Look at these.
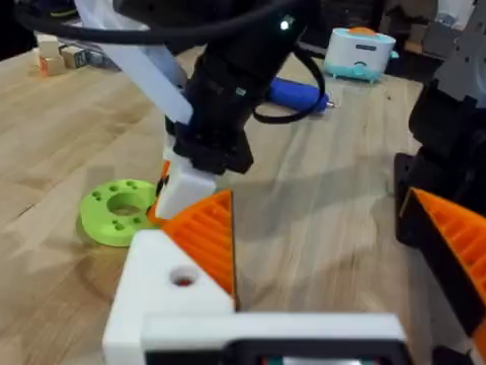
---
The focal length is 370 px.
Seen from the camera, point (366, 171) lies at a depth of 531mm.
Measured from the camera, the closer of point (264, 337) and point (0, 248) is point (264, 337).
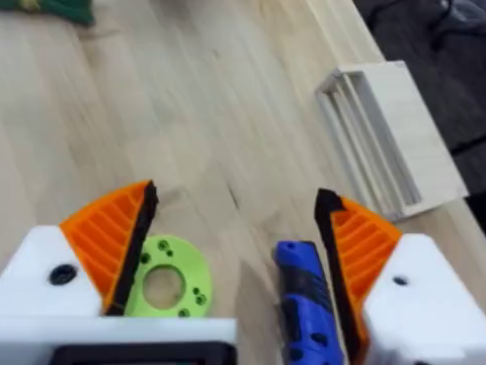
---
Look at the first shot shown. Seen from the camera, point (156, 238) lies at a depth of 137mm.
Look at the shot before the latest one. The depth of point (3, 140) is 469mm.
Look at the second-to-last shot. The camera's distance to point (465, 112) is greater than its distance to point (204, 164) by 103mm.
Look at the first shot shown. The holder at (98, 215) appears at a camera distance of 360mm.
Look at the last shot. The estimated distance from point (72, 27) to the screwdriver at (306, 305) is 366mm.
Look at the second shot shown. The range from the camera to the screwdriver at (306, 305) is 341mm.
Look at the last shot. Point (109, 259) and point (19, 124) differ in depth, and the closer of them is point (109, 259).
